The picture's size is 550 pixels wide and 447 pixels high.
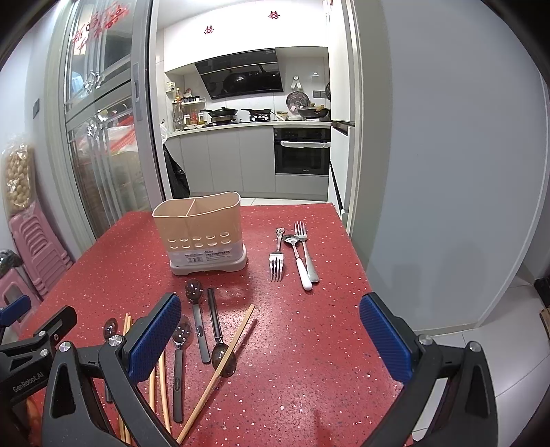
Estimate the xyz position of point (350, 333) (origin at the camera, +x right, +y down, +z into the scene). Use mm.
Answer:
(117, 141, 264)

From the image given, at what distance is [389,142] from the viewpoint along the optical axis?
0.386 meters

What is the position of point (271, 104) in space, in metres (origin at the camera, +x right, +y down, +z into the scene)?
(0.022, -1.487, 2.087)

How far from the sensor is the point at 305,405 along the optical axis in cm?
18.3

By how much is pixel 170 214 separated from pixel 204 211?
0.227 ft

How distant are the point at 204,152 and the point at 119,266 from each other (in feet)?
6.256

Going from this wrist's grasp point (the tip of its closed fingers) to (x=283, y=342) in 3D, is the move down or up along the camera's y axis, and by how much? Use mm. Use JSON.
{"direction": "down", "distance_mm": 111}

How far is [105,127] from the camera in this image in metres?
0.600

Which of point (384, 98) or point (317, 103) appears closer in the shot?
point (384, 98)

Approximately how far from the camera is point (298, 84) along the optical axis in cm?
189.2

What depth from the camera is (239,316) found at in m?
0.308

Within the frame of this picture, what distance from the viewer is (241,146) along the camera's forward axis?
1933 millimetres

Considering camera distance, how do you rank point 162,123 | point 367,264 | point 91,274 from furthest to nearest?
point 162,123 > point 367,264 > point 91,274

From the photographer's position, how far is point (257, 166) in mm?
2010

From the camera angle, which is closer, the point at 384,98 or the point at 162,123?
the point at 384,98

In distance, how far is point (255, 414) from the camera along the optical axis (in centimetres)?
17.5

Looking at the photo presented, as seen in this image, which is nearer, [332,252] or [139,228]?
[332,252]

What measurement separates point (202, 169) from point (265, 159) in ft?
2.367

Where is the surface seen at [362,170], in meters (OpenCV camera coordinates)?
(0.214, -0.150, 0.437)

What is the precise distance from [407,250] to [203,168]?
6.939ft

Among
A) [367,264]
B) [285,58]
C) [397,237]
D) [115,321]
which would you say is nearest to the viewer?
[115,321]

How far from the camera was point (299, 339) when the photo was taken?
0.875 ft

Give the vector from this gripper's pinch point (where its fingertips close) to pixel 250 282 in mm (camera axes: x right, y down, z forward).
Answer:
(-35, 48, 243)

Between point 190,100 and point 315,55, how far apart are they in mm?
1554

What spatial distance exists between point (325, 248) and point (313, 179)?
1.648m

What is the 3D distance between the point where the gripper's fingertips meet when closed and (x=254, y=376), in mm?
168

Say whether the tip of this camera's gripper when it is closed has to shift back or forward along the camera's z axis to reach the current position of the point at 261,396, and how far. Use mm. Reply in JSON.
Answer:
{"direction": "forward", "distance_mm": 67}
